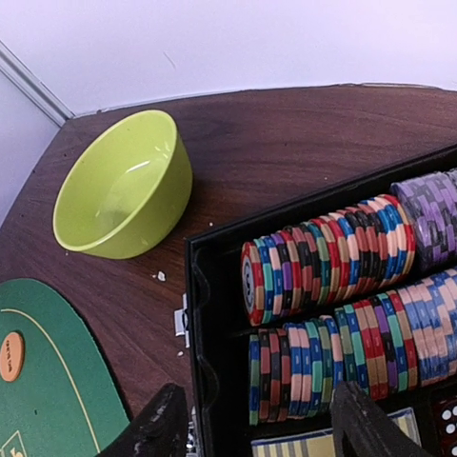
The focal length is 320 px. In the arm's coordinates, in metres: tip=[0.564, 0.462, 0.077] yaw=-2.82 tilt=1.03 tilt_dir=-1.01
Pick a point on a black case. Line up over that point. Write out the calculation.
Black case: at (218, 326)
Going straight down, the gripper lands at: (275, 400)
Offset right in the picture ≈ -0.029 m
Offset up in the picture ≈ 0.035 m
Picture right, in the arm's axes = (cos(yaw), sin(yaw)) = (cos(-2.82), sin(-2.82)) = (-0.949, -0.316)
Picture up, in the arm's axes = (-sin(yaw), cos(yaw)) = (0.316, -0.949)
Move = offset right × picture right + offset up × picture up = -0.029 × (-0.949, -0.316) + 0.035 × (0.316, -0.949) = (0.039, -0.024) m
Goal = tip + move = (0.564, 0.462) + (0.039, -0.024) = (0.603, 0.438) m
Length of the move = √(0.039² + (-0.024)²) = 0.046 m
Lined up to begin with (within 0.02 m)? 0.046 ≥ 0.02, so no
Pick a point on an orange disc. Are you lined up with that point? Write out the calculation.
Orange disc: at (13, 347)
Going straight down, the gripper lands at: (275, 400)
Offset right in the picture ≈ -0.266 m
Offset up in the picture ≈ 0.031 m
Picture right, in the arm's axes = (cos(yaw), sin(yaw)) = (cos(-2.82), sin(-2.82)) = (-0.949, -0.316)
Picture up, in the arm's axes = (-sin(yaw), cos(yaw)) = (0.316, -0.949)
Move = offset right × picture right + offset up × picture up = -0.266 × (-0.949, -0.316) + 0.031 × (0.316, -0.949) = (0.262, 0.055) m
Goal = tip + move = (0.564, 0.462) + (0.262, 0.055) = (0.826, 0.517) m
Length of the move = √(0.262² + 0.055²) = 0.268 m
Lined up (within 0.02 m)? 0.268 ≥ 0.02, so no
